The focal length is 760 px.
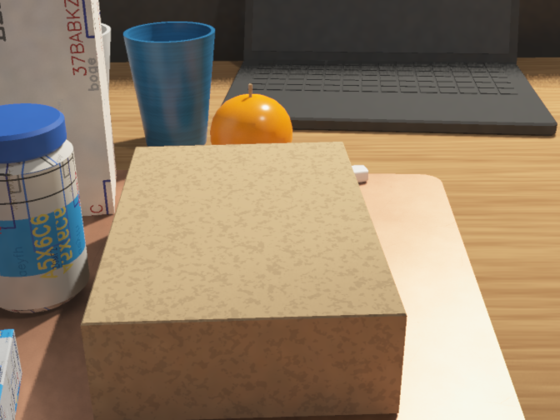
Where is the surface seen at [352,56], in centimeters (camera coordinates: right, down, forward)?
(8.1, -17.4, 86.3)

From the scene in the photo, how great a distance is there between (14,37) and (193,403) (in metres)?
0.269

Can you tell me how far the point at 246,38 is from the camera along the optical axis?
34.34 inches

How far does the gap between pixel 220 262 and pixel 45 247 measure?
0.106 metres

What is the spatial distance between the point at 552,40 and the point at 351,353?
0.753m

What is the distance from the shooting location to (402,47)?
2.813 feet

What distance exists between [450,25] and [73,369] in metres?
0.625

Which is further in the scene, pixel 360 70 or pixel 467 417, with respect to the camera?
pixel 360 70

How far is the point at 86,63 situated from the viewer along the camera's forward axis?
0.489 meters

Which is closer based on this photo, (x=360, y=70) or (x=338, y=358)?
(x=338, y=358)

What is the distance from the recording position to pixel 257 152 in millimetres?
496

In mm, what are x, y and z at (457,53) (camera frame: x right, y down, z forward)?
(198, -174, 853)

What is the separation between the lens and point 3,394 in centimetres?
32.6

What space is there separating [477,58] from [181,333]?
62.7 centimetres

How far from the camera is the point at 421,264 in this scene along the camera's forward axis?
475 millimetres

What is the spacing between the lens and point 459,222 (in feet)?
1.726

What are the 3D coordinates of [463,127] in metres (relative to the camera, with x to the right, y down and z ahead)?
(0.162, -0.072, 0.678)

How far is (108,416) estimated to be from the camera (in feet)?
1.125

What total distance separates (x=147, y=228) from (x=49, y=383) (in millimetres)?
92

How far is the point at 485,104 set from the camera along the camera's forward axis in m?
0.718
